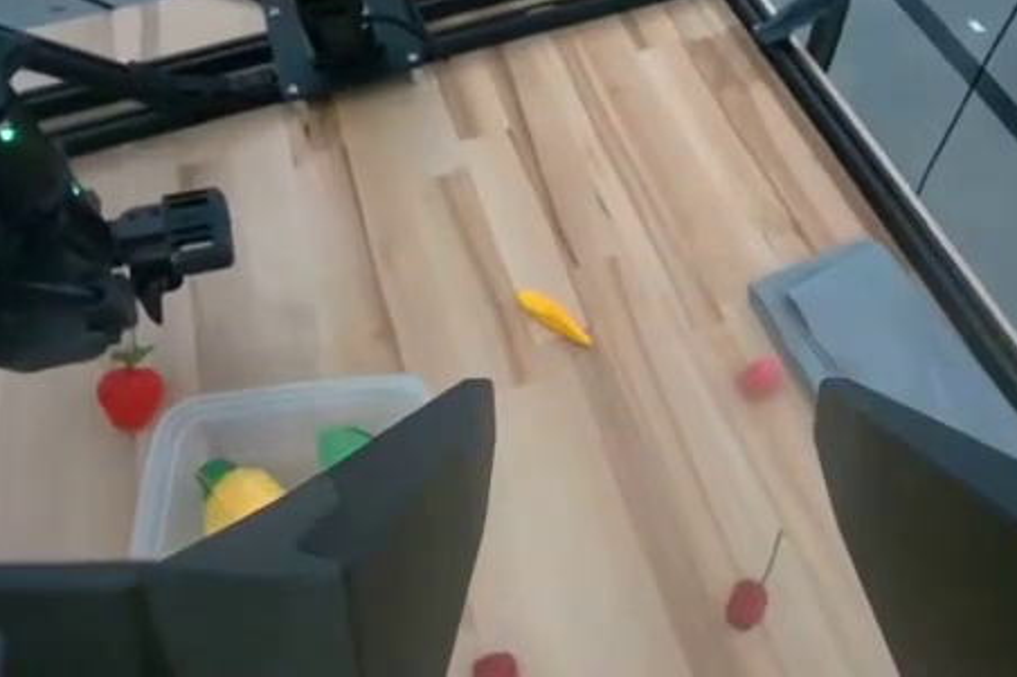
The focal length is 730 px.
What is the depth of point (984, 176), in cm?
167.6
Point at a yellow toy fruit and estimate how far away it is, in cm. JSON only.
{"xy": [239, 489], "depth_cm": 44.0}
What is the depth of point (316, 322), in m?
0.539
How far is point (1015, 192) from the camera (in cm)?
165.3
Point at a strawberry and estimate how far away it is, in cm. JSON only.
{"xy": [131, 385], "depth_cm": 48.8}
